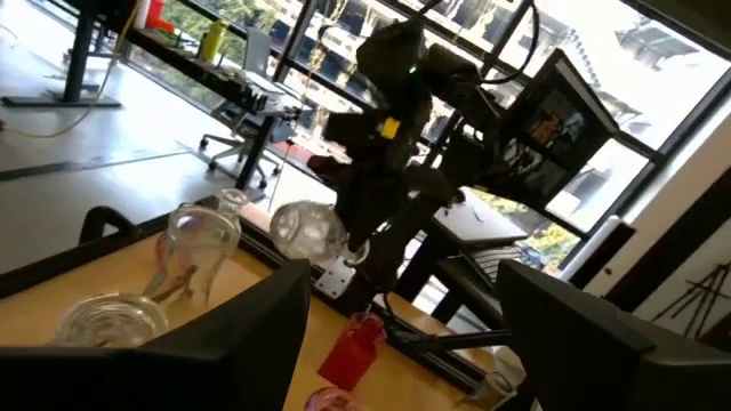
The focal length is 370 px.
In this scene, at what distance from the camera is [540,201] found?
4.185 feet

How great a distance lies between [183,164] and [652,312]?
3.918m

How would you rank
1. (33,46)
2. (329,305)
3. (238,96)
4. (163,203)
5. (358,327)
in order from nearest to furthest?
(358,327) < (329,305) < (238,96) < (163,203) < (33,46)

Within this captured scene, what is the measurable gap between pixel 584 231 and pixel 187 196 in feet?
10.136

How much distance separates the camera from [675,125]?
294.0 centimetres

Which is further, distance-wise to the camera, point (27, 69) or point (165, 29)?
point (27, 69)

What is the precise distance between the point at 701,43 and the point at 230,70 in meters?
3.337

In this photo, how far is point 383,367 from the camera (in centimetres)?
64.4

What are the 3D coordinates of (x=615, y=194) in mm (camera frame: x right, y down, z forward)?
(2140, -122, 3186)

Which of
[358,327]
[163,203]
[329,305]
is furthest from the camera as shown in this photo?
[163,203]

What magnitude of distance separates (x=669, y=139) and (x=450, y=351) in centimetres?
328.6

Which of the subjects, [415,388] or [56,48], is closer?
[415,388]

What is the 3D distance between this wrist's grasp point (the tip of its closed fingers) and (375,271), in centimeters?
56.0

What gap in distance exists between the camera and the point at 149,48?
5.961ft

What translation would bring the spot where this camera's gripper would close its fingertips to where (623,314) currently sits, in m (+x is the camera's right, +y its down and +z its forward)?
(0.040, 0.002, -0.038)

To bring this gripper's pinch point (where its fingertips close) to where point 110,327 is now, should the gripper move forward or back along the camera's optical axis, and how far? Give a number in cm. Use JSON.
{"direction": "forward", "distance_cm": 7.0}

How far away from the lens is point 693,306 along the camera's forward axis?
3050 millimetres

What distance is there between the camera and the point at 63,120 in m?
2.182

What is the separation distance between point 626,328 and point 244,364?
0.222 ft

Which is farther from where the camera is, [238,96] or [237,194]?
[238,96]

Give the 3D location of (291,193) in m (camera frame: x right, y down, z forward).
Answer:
(-0.598, -0.118, 2.878)

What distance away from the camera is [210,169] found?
2.571m

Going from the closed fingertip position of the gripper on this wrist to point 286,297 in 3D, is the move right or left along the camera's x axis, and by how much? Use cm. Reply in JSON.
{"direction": "left", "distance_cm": 2.9}

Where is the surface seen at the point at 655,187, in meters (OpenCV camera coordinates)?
(2.346, -0.171, 2.998)

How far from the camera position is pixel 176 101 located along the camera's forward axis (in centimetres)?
326.1

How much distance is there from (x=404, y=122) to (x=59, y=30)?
13.492 feet

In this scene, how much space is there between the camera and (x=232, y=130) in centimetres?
292.8
